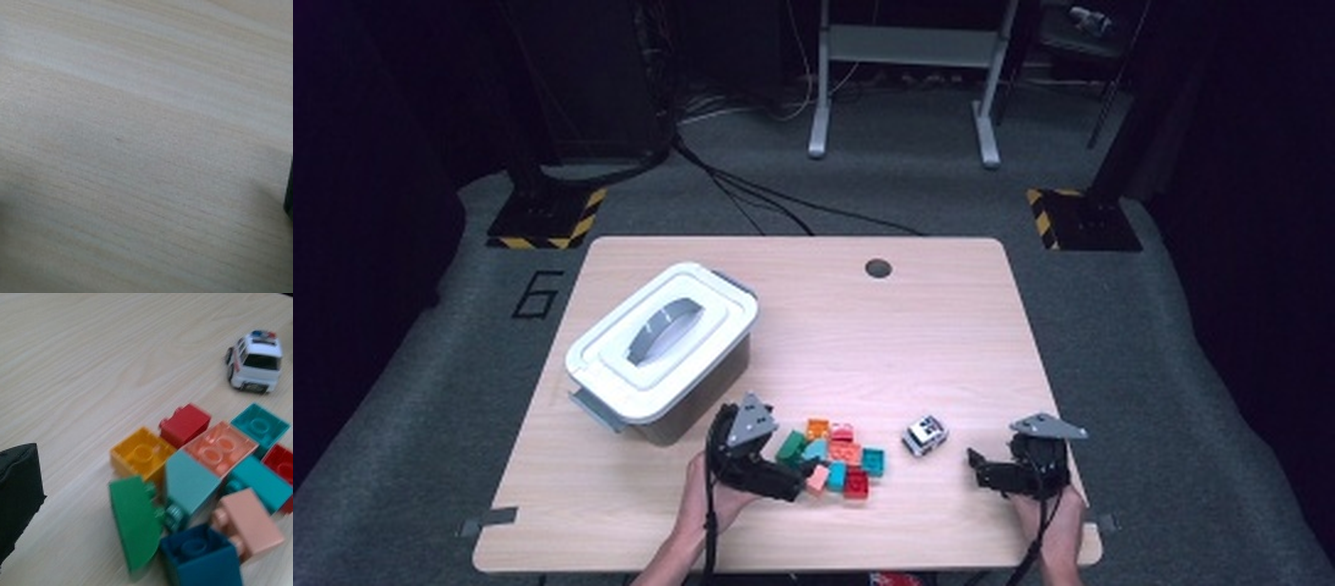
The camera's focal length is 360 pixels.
[request] Give me the depth of point [196, 70]. [cm] Leave out the unit.
[reply] 12.6
[request] Could you estimate how far point [291, 36] is from the camera? [cm] Leave out the unit.
[reply] 13.7
[request] Range to point [246, 95]? [cm] Leave out the unit.
[reply] 12.3
[request] I need to know which of point [108, 285] and point [174, 44] is farther from the camera.
[reply] point [174, 44]
[request] Can you tell if point [171, 57] is closer to the camera than point [106, 236]? Return a boolean.
[reply] false
[request] Between point [174, 44] and point [246, 95], how far is it? [cm] Leave out the unit.
[reply] 3.1
